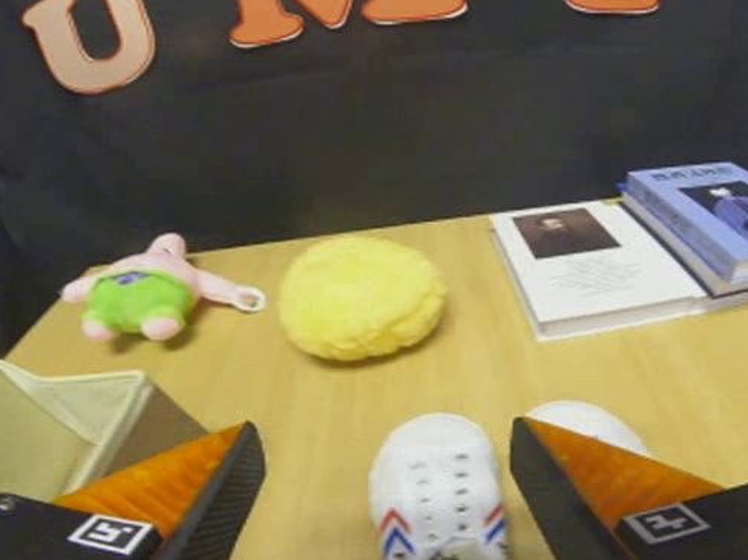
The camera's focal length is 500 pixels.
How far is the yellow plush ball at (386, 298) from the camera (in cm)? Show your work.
True size ~ 15.5 cm
Edges: (279, 298), (444, 298)
Size in pixels = 444 - 279 = 165 px
Distance = focal length * true size / size in pixels = 500 * 15.5 / 165 = 47.0 cm
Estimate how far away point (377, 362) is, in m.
0.467
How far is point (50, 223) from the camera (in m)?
0.897
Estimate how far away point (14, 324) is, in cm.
91.8
